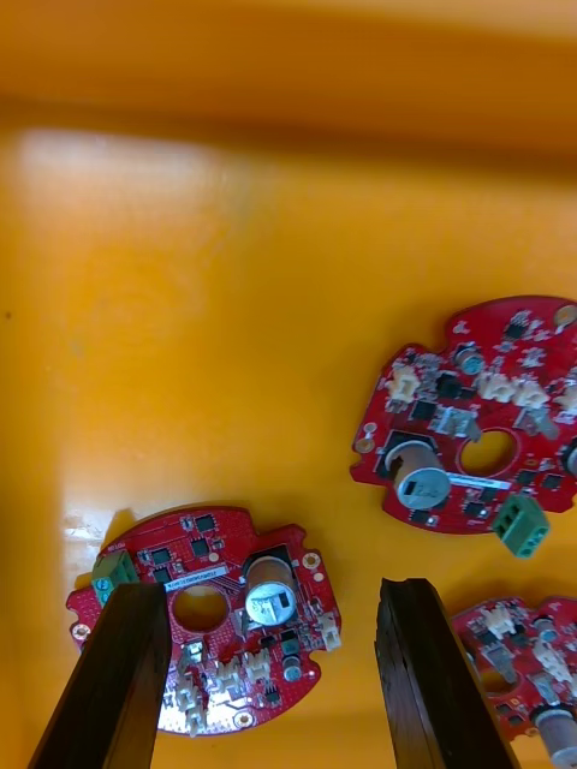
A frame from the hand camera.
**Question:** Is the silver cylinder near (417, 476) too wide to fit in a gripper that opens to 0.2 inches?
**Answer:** Yes.

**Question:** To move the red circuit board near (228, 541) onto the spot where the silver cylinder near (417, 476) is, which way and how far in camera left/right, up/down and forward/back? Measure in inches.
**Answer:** Right 2.2 inches / up 1.1 inches / back 0.9 inches.

